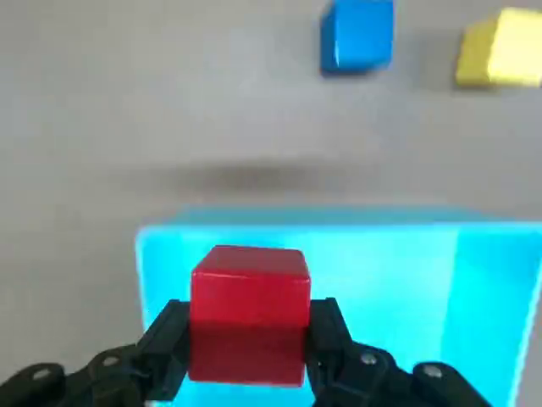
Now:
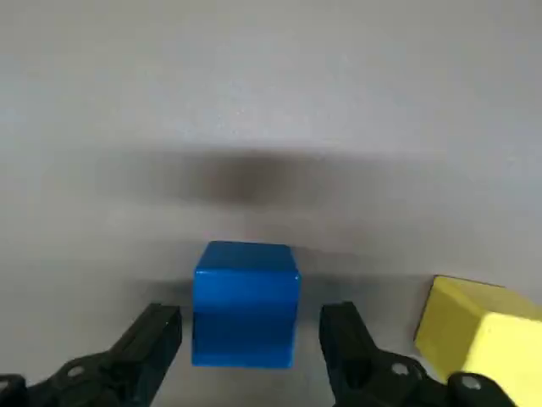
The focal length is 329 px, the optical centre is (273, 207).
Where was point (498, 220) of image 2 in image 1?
out of view
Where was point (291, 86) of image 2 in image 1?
out of view
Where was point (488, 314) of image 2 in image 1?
[505, 9]
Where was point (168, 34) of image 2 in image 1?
out of view
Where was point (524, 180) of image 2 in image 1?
out of view
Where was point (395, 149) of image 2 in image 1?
out of view
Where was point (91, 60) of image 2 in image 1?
out of view
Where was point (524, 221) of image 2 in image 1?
out of view
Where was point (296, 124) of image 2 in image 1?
out of view
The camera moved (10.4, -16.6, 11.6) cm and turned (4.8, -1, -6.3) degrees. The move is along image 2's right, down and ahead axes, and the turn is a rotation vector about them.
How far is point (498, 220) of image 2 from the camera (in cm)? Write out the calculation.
Match in image 1: out of view, so can't triangulate
Depth by eye ≈ 19.4 cm
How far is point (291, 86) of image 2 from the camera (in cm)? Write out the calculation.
Match in image 1: out of view, so can't triangulate
Depth by eye ≈ 17.8 cm
